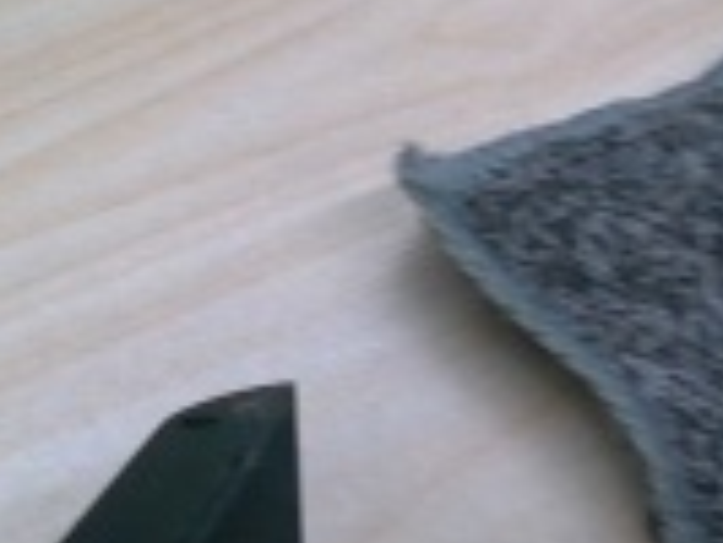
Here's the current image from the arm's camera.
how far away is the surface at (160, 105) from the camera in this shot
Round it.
6 inches, roughly.
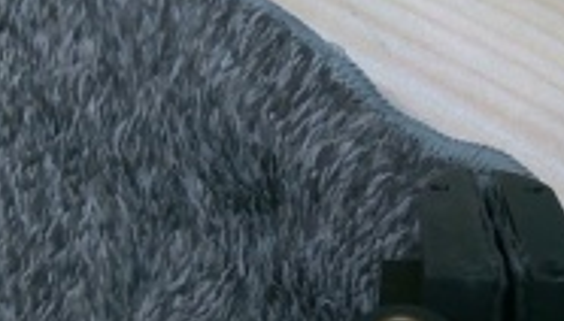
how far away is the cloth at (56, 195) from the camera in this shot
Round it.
7 inches, roughly.
